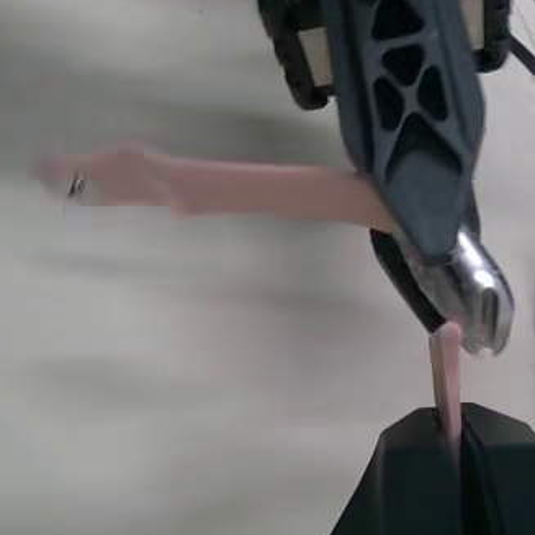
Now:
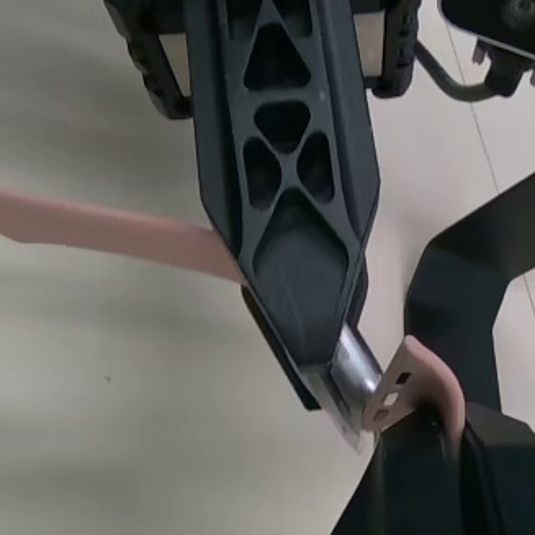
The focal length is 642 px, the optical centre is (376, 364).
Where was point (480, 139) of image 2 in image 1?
out of view
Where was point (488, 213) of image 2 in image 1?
out of view
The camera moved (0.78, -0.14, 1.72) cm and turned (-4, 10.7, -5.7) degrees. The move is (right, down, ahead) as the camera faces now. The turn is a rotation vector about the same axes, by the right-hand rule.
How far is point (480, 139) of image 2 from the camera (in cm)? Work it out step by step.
Match in image 1: out of view, so can't triangulate
Estimated depth ≈ 36.9 cm
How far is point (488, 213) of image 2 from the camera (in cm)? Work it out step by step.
Match in image 1: out of view, so can't triangulate
Estimated depth ≈ 27.3 cm
